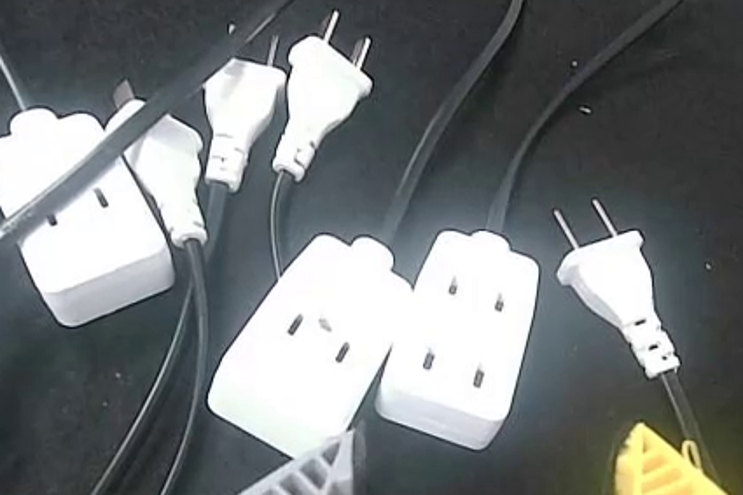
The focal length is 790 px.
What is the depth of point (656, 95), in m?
0.27
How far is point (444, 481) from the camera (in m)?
0.19
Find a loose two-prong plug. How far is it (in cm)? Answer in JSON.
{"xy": [612, 285], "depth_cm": 21.3}
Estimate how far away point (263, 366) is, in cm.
17.0
